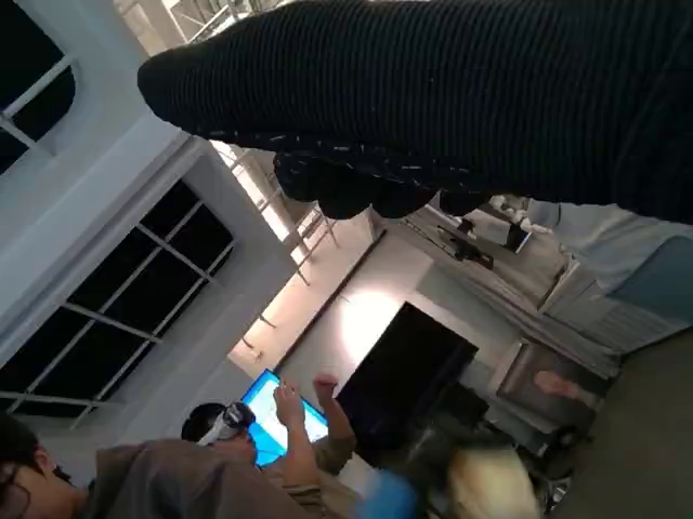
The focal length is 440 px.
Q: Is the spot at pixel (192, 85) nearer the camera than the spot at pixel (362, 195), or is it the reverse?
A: the spot at pixel (192, 85)
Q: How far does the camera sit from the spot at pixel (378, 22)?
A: roughly 66 mm
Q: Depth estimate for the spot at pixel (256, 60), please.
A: roughly 73 mm
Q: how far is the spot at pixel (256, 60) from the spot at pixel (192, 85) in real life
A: roughly 15 mm
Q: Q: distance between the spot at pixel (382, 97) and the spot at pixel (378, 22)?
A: roughly 11 mm
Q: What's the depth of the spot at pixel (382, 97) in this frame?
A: roughly 66 mm
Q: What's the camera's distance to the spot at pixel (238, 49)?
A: roughly 75 mm
